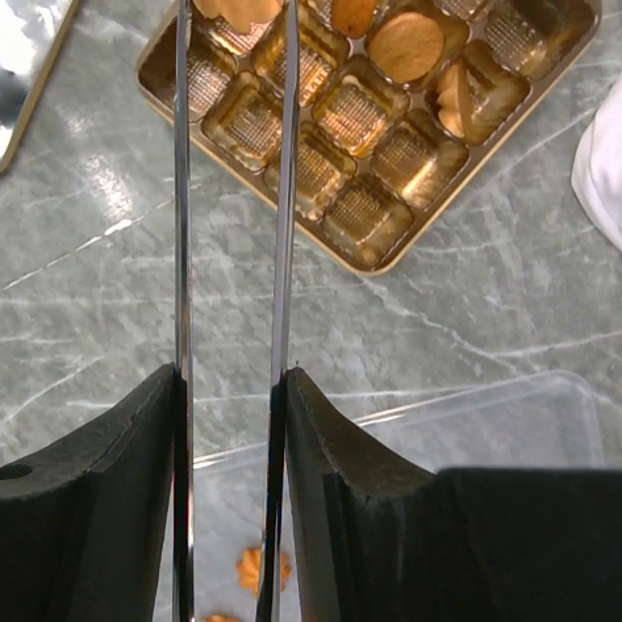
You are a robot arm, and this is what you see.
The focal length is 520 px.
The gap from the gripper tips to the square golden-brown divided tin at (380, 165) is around 8.8 in.
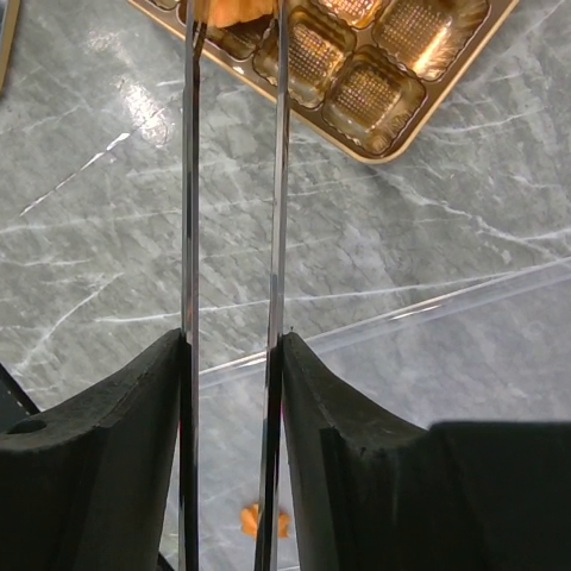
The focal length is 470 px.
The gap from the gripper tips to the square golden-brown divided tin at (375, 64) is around 7.9 in.
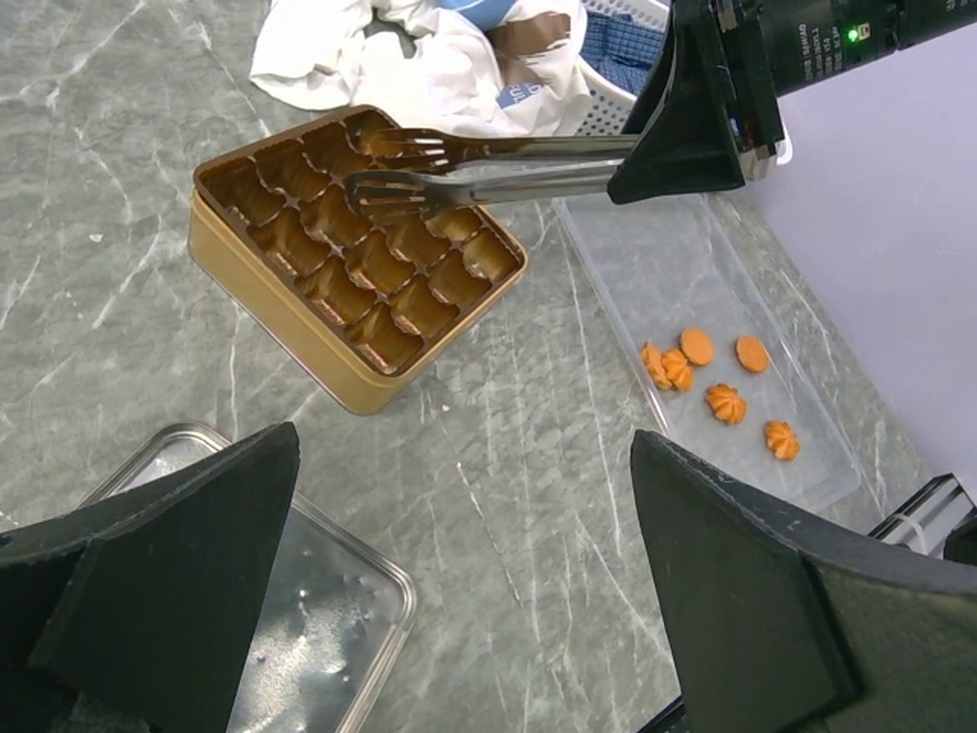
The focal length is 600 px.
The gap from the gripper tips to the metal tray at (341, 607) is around 9.7 in.
